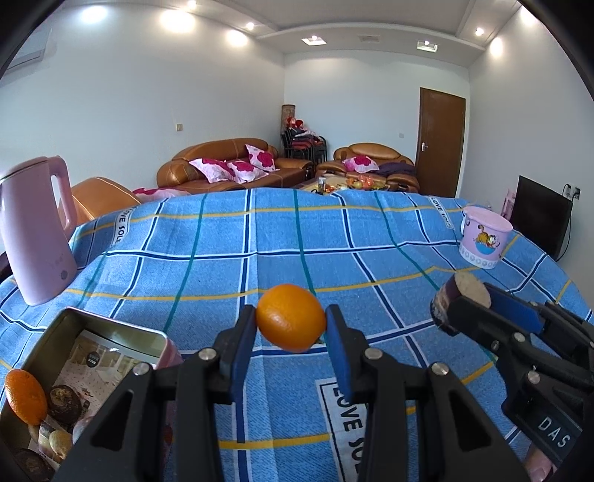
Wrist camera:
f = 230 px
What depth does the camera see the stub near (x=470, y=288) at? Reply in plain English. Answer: Looking through the camera, the stub near (x=470, y=288) is about 10.1 centimeters away.
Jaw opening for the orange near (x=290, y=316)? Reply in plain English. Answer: The span of the orange near (x=290, y=316) from edge to edge is 3.8 centimeters.
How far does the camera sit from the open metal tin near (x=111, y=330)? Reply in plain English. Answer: The open metal tin near (x=111, y=330) has a depth from the camera of 14.8 centimeters.
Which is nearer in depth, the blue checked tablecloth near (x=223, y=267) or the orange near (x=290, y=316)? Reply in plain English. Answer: In this photo, of the blue checked tablecloth near (x=223, y=267) and the orange near (x=290, y=316), the one closer to the camera is the orange.
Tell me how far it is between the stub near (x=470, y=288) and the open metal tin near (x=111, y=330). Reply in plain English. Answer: The open metal tin near (x=111, y=330) lies at a distance from the stub near (x=470, y=288) of about 27.4 centimeters.
